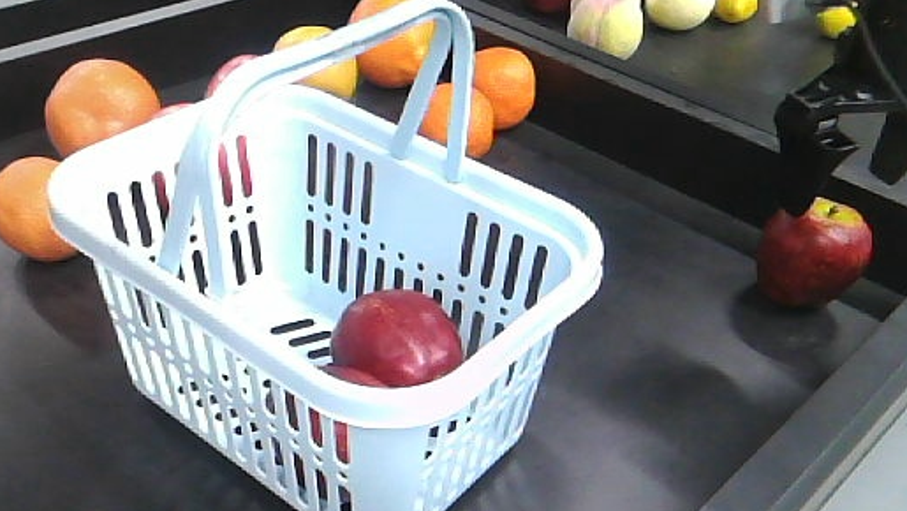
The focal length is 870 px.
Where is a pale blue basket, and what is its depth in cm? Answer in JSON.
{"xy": [566, 231], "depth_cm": 46.9}
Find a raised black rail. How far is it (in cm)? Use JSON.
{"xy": [856, 407], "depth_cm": 47.4}
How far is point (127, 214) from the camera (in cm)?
51.6
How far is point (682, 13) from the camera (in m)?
1.03
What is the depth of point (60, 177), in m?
0.47
